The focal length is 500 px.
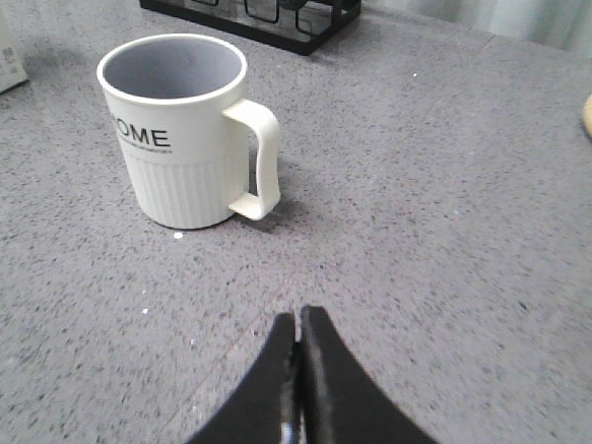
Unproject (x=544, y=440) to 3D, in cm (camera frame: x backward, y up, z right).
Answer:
(-22.4, -9.7, 11.1)

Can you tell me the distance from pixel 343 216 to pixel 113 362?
6.33 inches

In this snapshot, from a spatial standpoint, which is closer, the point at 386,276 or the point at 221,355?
the point at 221,355

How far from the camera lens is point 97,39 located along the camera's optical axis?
533 mm

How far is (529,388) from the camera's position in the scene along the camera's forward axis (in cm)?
24.1

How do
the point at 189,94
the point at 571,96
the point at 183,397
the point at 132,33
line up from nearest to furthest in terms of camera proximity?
1. the point at 183,397
2. the point at 189,94
3. the point at 571,96
4. the point at 132,33

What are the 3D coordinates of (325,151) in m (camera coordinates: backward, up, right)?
(-0.378, 0.054, 0.023)

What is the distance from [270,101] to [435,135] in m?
0.14

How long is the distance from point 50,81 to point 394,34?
350 mm

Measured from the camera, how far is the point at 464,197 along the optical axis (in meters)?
0.34

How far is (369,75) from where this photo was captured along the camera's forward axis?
18.40 inches

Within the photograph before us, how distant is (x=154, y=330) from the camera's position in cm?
26.0

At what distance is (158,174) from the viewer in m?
0.28

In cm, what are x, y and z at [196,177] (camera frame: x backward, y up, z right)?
(-27.9, 2.5, -5.6)

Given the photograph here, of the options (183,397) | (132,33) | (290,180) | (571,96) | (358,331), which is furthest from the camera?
(132,33)

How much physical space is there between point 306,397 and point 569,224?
0.29 meters

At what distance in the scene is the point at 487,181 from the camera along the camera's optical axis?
13.94 inches

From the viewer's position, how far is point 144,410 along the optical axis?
23.0 cm

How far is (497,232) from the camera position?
0.32m

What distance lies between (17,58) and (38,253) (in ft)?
0.73

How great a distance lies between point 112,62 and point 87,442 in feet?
0.63

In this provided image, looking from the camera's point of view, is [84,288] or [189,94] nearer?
[84,288]

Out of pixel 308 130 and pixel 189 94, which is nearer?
pixel 189 94
